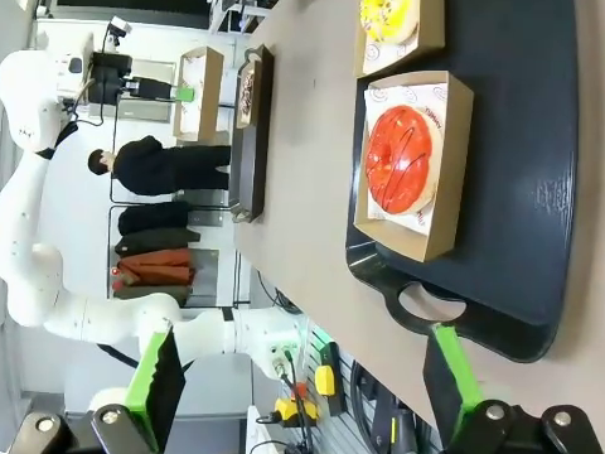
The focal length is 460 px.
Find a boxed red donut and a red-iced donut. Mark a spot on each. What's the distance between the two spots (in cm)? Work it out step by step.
Boxed red donut: at (419, 110), depth ≈ 35.6 cm
Red-iced donut: at (405, 145), depth ≈ 36.8 cm
Offset in the image plane ≈ 2.9 cm
Depth offset = 36.8 − 35.6 = 1.2 cm
Distance = √(offset in the image plane² + depth offset²) = √(2.9² + 1.2²) = 3.1 cm
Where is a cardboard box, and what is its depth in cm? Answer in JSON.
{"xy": [412, 245], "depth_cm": 36.3}
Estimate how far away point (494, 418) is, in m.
0.088
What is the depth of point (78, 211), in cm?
419.9
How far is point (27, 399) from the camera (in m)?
3.937
